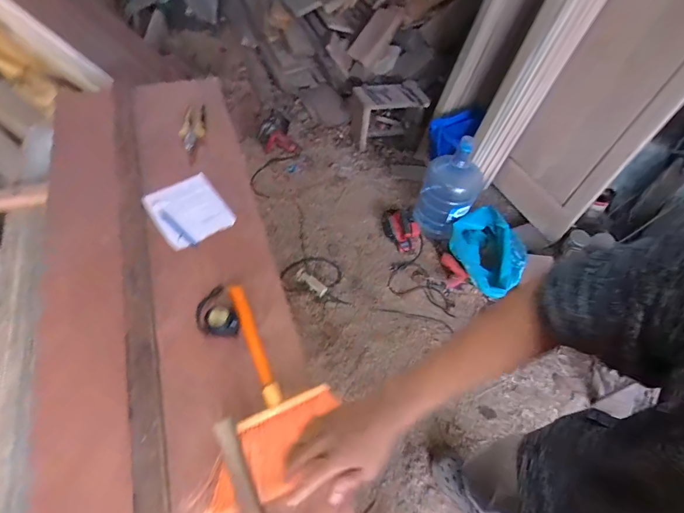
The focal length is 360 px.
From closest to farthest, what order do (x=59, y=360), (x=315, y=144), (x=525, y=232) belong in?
(x=59, y=360) < (x=525, y=232) < (x=315, y=144)

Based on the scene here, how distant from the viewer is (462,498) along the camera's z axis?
1215 mm

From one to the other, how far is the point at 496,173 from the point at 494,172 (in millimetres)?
43

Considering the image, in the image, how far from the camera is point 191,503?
0.58 m

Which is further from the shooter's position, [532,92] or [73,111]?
[532,92]

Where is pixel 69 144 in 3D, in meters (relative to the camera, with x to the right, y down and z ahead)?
(-0.761, -0.315, 1.019)

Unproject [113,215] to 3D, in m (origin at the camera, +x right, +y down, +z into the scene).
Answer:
(-0.540, -0.096, 0.862)

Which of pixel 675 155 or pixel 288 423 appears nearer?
pixel 288 423

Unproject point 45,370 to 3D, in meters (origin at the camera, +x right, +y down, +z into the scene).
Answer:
(-0.543, 0.208, 0.667)

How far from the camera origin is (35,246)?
32.96 inches

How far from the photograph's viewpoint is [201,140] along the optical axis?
1045 mm

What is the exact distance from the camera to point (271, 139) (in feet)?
7.95

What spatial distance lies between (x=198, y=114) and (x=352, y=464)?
40.34 inches

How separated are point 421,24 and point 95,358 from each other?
227.7 centimetres

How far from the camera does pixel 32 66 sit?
1.64m

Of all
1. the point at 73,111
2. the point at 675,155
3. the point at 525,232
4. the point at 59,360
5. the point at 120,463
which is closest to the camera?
the point at 120,463

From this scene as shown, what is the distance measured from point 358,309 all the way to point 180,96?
3.594 feet

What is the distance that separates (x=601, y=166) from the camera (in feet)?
4.83

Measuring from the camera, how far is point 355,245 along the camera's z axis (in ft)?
6.36

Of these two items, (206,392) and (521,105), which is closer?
(206,392)

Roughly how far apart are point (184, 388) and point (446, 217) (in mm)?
1374

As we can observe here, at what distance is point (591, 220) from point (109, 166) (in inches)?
78.70

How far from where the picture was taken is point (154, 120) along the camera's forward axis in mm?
1035
